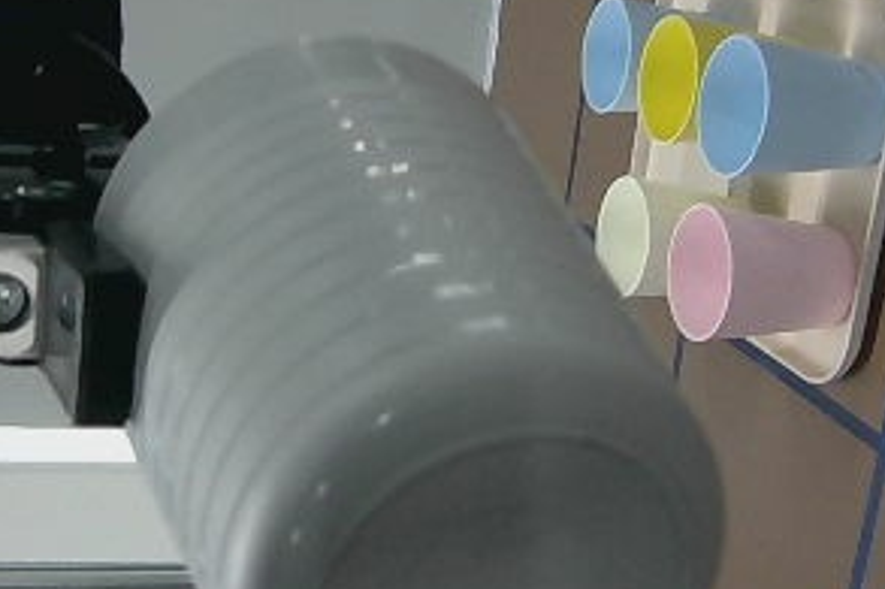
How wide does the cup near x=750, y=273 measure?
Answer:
~0.064 m
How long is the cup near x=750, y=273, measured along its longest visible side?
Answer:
~0.102 m
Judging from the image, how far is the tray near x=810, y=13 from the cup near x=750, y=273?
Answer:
~0.181 m
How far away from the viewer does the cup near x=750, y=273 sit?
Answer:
~0.751 m
